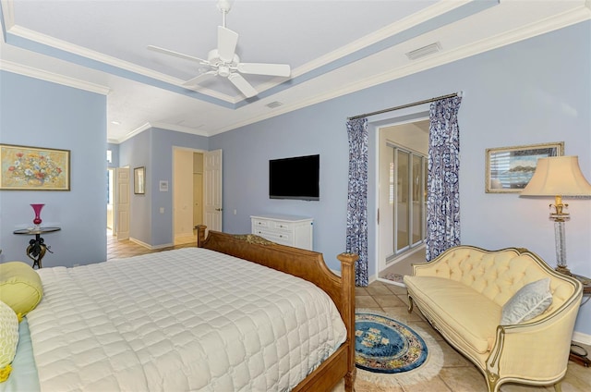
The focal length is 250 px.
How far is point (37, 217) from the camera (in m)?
3.119
